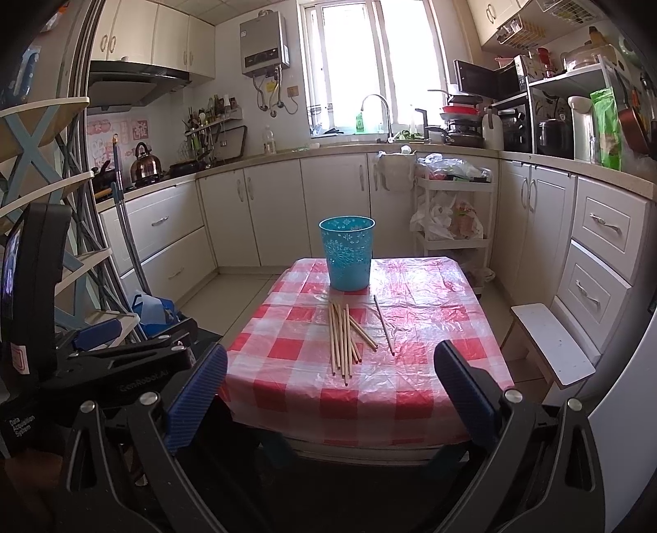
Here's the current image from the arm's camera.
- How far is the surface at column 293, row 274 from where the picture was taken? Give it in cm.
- 72.1 cm
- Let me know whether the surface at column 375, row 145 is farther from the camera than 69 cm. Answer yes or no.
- Yes
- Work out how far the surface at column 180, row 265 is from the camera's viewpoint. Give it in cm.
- 136.7 cm
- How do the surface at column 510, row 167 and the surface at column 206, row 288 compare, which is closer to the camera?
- The surface at column 510, row 167
